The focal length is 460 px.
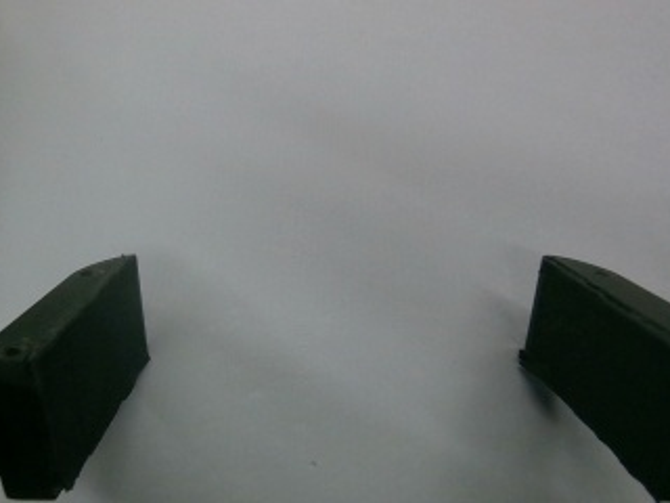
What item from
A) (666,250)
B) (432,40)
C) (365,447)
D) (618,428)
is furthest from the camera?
(432,40)

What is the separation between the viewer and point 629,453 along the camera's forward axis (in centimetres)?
7.1

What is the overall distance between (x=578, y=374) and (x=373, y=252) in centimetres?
5.2

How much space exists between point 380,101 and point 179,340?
0.292ft

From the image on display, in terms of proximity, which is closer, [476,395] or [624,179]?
[476,395]

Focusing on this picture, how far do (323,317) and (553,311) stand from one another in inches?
1.89

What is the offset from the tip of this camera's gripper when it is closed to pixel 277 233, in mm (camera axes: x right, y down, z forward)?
(-15, -11, 4)

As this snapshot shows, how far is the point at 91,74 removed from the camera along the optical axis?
0.14 m

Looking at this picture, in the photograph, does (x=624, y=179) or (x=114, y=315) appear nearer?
(x=114, y=315)

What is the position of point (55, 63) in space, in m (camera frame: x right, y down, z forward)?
(-0.091, -0.061, 0.141)

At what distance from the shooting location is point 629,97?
14.4 centimetres

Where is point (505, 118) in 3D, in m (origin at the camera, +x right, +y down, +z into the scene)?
(0.050, -0.039, 0.138)

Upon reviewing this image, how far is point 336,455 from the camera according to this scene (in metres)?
0.10

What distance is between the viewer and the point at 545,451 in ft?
0.32

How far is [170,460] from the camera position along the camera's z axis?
0.304 ft

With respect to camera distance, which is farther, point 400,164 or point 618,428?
point 400,164

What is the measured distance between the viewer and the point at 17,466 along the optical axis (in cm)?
5.7

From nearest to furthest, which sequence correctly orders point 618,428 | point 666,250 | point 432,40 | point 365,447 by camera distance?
point 618,428 < point 365,447 < point 666,250 < point 432,40

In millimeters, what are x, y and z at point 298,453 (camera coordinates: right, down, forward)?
(-8, 42, 95)

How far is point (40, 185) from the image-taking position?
11.7cm

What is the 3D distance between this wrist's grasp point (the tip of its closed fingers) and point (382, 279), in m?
0.01

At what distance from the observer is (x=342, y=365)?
0.10 metres

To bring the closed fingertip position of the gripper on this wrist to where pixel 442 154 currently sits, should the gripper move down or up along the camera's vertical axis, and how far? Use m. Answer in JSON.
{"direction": "up", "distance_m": 0.034}

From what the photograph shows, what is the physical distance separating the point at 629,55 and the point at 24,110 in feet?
0.62

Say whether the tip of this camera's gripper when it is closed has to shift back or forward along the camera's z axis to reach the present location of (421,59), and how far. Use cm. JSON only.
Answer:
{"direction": "forward", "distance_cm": 3.4}

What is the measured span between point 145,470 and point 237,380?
0.03 metres
